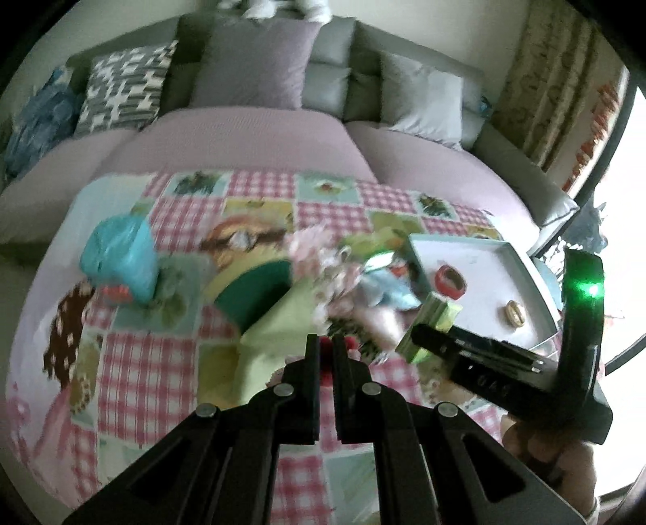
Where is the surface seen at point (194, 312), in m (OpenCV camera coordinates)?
(-0.144, 0.039, 0.253)

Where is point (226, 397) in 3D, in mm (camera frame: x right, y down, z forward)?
(-93, 116, 207)

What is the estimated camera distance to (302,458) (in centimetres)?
18.5

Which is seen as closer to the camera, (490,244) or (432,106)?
(490,244)

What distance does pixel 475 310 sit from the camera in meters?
0.332

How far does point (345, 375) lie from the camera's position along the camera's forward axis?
0.091 metres

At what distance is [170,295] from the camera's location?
25.8 cm

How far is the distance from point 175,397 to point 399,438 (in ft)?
0.748

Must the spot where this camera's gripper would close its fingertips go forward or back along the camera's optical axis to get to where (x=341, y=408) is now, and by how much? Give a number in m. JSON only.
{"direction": "back", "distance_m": 0.054}

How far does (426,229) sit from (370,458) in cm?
39.0

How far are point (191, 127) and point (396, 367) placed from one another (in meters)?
0.757

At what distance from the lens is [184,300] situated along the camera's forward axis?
0.258 meters

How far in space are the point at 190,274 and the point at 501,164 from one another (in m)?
1.280

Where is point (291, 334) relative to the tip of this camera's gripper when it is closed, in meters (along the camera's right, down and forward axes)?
(-0.024, 0.011, 0.065)

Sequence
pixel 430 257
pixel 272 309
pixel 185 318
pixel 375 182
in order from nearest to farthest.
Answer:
pixel 272 309 → pixel 185 318 → pixel 430 257 → pixel 375 182

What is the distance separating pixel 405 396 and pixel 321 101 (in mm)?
999

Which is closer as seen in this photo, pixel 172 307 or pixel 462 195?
pixel 172 307

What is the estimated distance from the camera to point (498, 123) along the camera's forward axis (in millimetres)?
1084

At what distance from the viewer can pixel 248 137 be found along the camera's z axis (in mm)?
531

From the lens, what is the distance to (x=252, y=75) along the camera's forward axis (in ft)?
1.938

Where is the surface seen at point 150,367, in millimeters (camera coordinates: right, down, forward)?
(-179, 93, 202)

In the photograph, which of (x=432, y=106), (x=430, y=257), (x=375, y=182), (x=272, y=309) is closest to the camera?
(x=272, y=309)

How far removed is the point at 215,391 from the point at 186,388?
0.031m

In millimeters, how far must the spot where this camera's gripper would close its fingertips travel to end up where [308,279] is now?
82

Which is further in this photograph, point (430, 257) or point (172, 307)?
point (430, 257)

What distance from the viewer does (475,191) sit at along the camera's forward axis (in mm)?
633

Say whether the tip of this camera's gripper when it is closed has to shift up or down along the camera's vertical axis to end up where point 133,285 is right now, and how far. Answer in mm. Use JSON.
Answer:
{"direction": "up", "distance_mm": 27}
